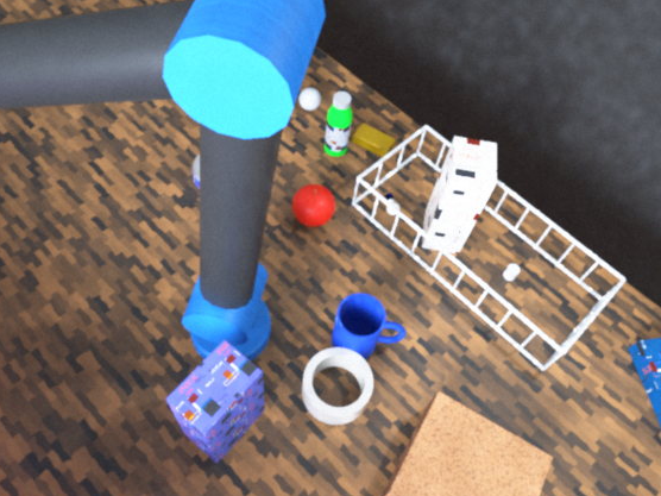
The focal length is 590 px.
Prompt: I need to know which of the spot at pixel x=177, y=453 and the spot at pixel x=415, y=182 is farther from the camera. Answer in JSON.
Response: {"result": "spot at pixel x=415, y=182"}

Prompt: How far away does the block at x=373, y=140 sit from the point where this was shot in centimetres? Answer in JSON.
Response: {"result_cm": 111}

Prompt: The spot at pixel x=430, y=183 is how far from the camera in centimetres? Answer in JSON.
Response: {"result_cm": 110}

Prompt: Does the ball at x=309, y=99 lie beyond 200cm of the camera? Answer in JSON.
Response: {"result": false}

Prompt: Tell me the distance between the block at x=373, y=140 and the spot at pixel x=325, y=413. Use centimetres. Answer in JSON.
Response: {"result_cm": 53}

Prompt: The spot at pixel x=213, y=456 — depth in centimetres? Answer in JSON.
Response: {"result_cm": 78}

